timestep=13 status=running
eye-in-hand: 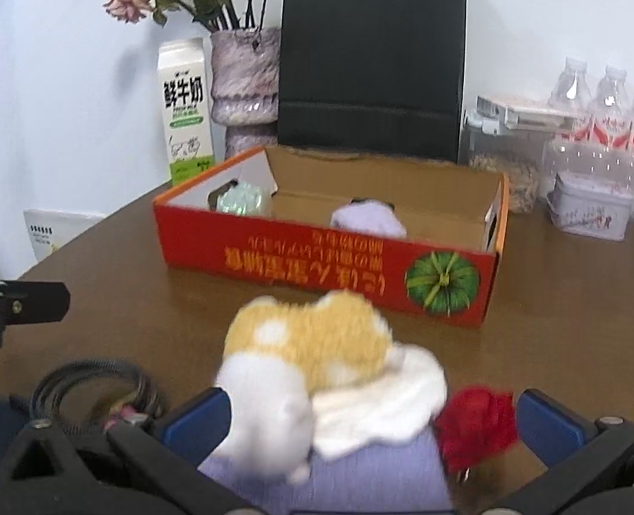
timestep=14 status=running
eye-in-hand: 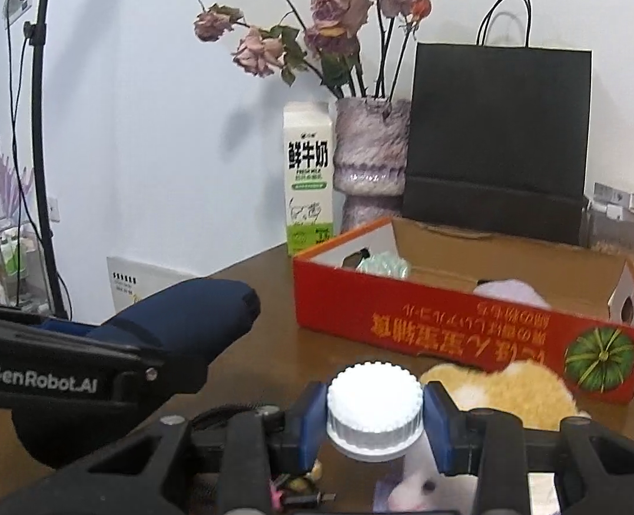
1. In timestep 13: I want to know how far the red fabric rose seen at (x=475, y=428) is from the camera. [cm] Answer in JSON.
{"result_cm": 20.9}
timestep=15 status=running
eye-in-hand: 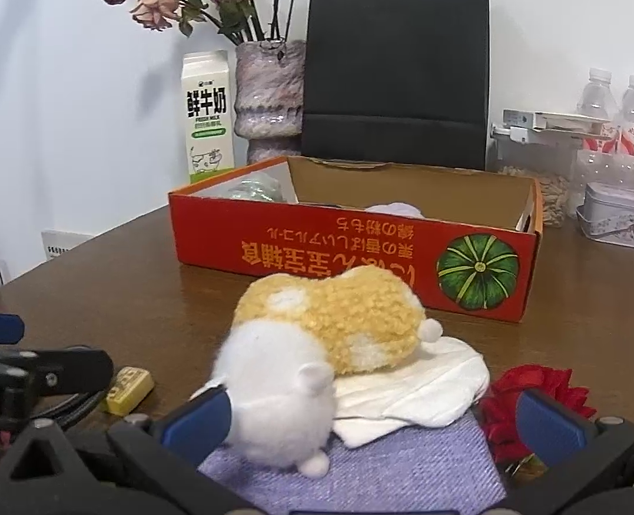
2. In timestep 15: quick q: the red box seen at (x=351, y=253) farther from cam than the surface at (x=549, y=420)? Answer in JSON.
{"result": true}
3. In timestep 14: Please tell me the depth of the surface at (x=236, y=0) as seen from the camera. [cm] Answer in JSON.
{"result_cm": 81.4}
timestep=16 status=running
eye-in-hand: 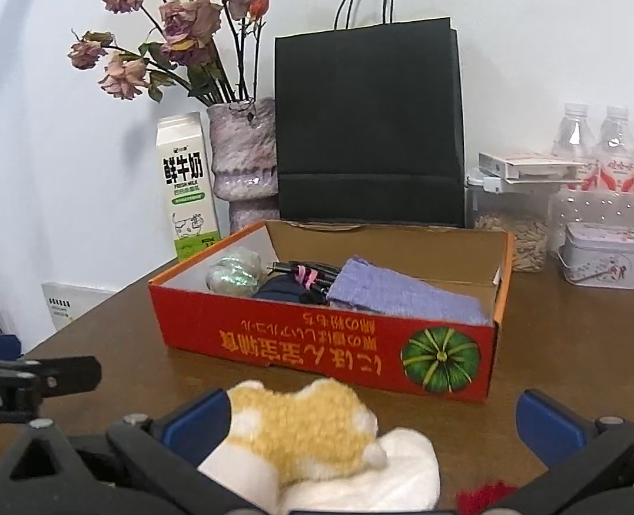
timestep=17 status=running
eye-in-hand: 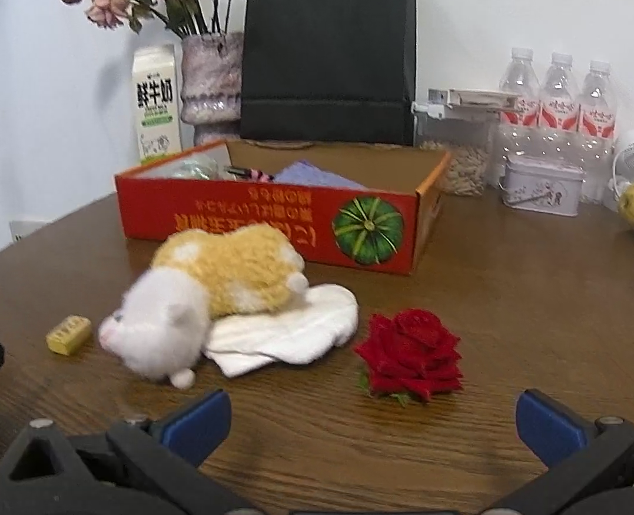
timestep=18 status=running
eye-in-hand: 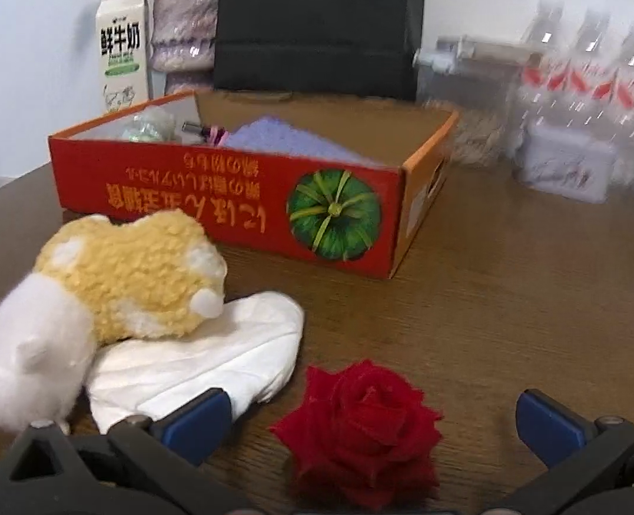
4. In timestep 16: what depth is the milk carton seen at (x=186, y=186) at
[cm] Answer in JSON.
{"result_cm": 63.4}
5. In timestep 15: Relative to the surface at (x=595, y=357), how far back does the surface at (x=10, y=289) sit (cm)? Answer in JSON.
{"result_cm": 15.4}
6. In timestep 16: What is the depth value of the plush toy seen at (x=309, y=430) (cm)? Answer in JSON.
{"result_cm": 22.4}
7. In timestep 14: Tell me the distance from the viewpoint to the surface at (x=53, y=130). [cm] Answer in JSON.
{"result_cm": 131.1}
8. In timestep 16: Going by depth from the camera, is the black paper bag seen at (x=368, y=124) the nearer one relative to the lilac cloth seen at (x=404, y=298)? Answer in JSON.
{"result": false}
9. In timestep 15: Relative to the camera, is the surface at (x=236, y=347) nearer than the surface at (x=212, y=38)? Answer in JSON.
{"result": true}
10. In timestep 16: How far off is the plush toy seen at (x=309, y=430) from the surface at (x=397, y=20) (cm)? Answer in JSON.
{"result_cm": 58.9}
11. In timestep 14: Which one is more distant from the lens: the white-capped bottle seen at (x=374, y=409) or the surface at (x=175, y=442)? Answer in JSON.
{"result": "white-capped bottle seen at (x=374, y=409)"}
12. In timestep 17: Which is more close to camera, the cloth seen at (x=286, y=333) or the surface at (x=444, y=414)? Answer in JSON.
{"result": "surface at (x=444, y=414)"}
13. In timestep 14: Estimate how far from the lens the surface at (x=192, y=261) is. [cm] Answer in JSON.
{"result_cm": 106.1}
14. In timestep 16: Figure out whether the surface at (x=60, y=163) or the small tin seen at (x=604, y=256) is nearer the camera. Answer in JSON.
{"result": "small tin seen at (x=604, y=256)"}
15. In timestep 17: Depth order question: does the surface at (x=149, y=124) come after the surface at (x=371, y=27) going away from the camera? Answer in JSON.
{"result": true}
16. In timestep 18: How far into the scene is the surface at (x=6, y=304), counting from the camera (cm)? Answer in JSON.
{"result_cm": 15.8}
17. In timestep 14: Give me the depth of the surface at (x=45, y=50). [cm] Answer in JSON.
{"result_cm": 126.9}
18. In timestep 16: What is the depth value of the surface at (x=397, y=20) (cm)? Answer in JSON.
{"result_cm": 58.2}
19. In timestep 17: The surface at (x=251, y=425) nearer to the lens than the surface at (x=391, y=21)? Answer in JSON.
{"result": true}
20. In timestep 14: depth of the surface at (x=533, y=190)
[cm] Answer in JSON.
{"result_cm": 52.1}
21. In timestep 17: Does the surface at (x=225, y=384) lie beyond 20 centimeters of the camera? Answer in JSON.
{"result": true}
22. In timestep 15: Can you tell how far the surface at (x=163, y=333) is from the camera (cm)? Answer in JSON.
{"result_cm": 30.6}
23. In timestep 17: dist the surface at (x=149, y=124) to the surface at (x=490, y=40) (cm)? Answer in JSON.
{"result_cm": 55.1}
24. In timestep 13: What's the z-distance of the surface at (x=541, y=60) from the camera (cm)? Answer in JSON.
{"result_cm": 53.5}
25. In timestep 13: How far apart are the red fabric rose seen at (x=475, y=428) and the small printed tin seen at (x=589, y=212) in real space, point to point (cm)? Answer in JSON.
{"result_cm": 40.3}
